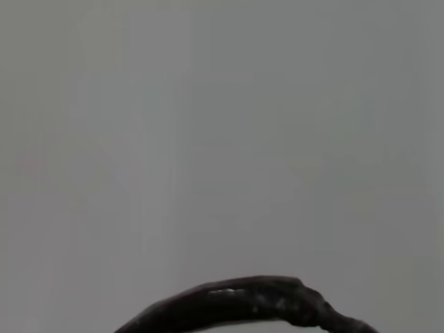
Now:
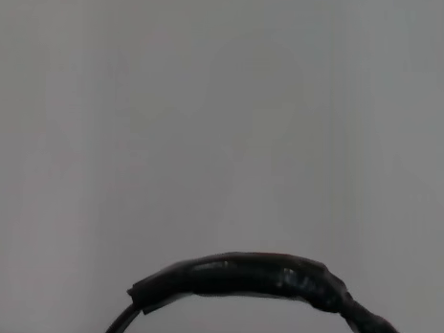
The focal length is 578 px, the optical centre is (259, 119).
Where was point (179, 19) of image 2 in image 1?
[272, 157]
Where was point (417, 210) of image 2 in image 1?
out of view
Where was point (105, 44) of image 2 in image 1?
[199, 177]
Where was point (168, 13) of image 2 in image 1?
[262, 151]
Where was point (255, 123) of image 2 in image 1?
[346, 268]
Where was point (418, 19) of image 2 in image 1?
out of view
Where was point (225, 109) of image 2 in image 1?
[315, 250]
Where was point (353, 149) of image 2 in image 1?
out of view
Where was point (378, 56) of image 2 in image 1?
out of view
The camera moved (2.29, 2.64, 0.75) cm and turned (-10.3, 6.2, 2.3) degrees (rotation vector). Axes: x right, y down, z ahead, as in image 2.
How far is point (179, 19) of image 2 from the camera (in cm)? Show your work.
Same point in image 1: (272, 157)
Lens distortion: small
Corrected for the turn = (272, 157) rotated by (10.3, -6.2, -2.3) degrees = (209, 53)
Shift in y = 53 - 19 = 34 px
Pixels from centre = 53 - 119 = -66 px
Depth = (focal length * move down - pixels from centre * move ahead) / shift = (578 * 2.64 - (-66) * 0.75) / 34 = (1525.92 - (-49.5)) / 34 = 1575.42 / 34 = 46.3 cm
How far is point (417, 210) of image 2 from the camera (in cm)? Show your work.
Same point in image 1: out of view, so can't triangulate
Depth: about 39.5 cm
